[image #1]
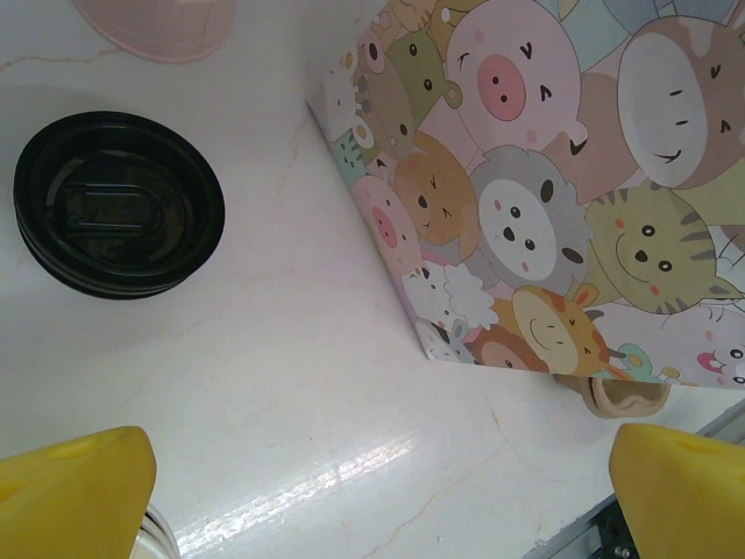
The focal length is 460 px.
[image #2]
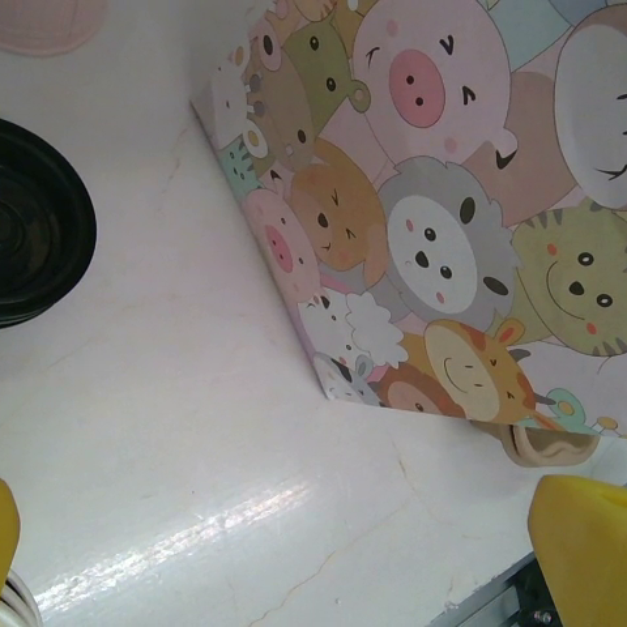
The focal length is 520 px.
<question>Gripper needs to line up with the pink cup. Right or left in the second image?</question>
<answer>left</answer>
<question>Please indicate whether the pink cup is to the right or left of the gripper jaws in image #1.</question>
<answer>left</answer>
